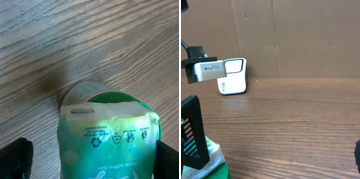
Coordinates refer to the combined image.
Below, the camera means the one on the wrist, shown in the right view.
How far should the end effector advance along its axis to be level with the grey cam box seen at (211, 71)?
117 mm.
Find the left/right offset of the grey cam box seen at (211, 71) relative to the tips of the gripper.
Left by 73 mm.
